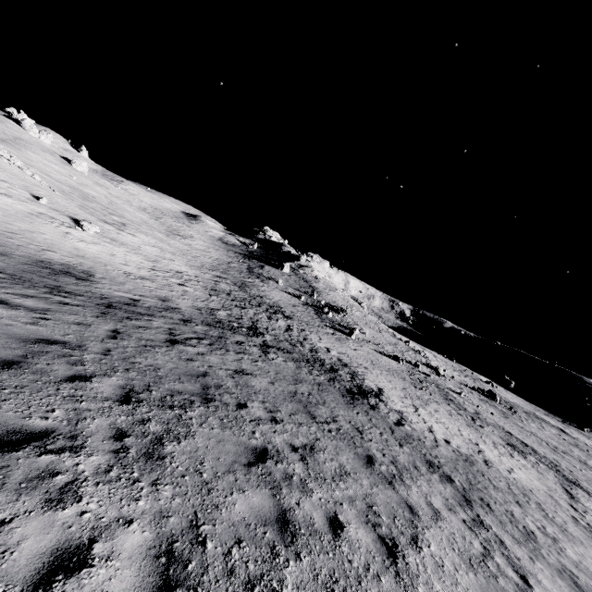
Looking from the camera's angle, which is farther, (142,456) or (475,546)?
(475,546)

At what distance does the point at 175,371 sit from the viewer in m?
9.01

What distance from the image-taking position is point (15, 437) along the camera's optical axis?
13.1ft

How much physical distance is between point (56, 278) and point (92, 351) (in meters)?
8.37

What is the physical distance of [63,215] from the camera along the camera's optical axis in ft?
84.2

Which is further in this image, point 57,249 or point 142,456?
point 57,249

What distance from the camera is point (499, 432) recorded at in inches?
1090

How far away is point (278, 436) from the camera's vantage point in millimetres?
7801

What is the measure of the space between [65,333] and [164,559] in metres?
7.15

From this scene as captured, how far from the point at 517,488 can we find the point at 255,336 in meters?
16.6

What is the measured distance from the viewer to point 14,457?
3.69m

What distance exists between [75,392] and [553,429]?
70641mm

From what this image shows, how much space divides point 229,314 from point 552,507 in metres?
22.6

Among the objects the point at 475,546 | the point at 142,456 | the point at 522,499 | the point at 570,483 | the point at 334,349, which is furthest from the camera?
the point at 334,349

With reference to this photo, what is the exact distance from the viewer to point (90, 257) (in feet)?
68.1

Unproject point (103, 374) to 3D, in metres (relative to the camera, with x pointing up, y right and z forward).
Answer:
(-1.82, -4.49, 6.89)

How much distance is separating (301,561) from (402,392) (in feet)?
76.2

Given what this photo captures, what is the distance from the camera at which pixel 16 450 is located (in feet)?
12.5

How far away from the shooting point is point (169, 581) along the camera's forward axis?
10.3 ft

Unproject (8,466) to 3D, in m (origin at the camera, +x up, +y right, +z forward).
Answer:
(-2.04, -3.43, 3.53)

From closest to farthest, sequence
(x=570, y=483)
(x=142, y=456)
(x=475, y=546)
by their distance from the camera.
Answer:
(x=142, y=456)
(x=475, y=546)
(x=570, y=483)

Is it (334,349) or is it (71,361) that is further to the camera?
(334,349)

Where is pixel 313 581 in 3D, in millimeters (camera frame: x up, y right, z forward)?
(-3819, 229, 3961)
